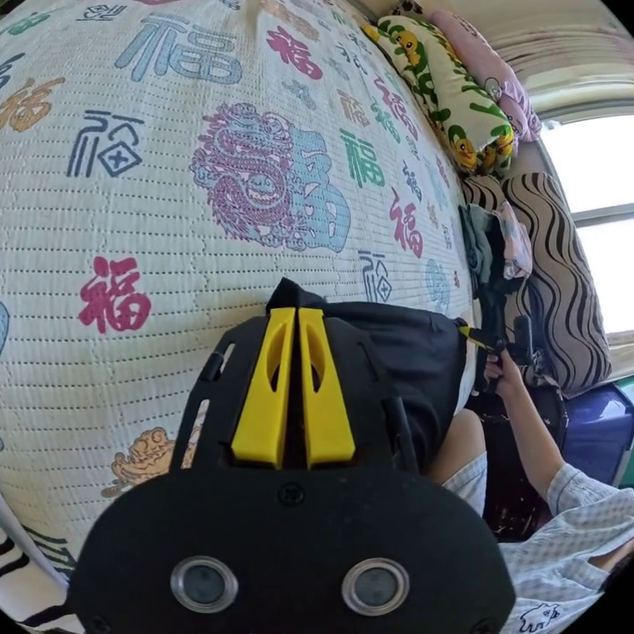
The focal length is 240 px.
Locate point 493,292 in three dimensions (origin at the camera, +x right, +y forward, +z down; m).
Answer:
(0.615, 0.711, -0.074)

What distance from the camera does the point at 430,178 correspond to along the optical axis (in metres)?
0.518

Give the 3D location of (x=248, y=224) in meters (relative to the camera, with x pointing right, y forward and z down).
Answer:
(-0.053, 0.177, -0.073)

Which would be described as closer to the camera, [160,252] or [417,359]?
[160,252]

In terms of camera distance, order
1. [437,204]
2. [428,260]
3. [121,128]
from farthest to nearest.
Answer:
[437,204] → [428,260] → [121,128]

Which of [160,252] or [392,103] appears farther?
[392,103]

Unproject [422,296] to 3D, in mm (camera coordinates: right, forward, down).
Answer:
(174, 377, -32)

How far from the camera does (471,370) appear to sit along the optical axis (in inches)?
24.01

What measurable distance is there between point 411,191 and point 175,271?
42.4 centimetres

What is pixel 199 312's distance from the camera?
0.150 meters

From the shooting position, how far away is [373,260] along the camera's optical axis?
0.286 m

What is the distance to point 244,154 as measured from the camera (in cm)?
17.4

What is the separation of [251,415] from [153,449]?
0.364ft

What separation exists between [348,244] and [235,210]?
5.15 inches

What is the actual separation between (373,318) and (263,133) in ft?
0.719

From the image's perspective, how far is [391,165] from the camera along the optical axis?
35.5cm

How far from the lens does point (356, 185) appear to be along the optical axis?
28.0 centimetres

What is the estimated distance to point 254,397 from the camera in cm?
7.6

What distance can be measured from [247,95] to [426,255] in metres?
0.372

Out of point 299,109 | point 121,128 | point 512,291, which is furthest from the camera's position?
point 512,291

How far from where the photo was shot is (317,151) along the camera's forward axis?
236 mm

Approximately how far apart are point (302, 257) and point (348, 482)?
0.614 feet

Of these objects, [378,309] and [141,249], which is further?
[378,309]
